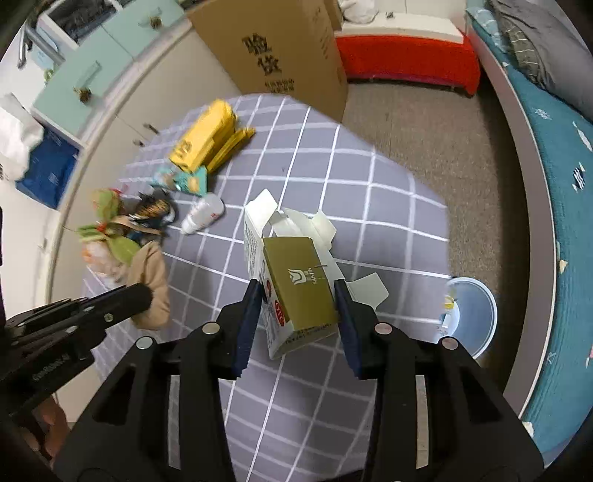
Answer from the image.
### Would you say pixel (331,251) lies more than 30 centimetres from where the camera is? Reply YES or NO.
NO

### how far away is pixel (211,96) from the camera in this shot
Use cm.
It's about 83.2 centimetres away.

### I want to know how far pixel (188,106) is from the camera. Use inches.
I'd say 29.1 inches.

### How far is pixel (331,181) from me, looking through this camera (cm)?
19.4 centimetres.

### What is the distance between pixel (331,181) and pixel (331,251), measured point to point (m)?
Roughly 0.062 metres in a straight line.

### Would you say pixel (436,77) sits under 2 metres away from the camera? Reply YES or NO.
YES

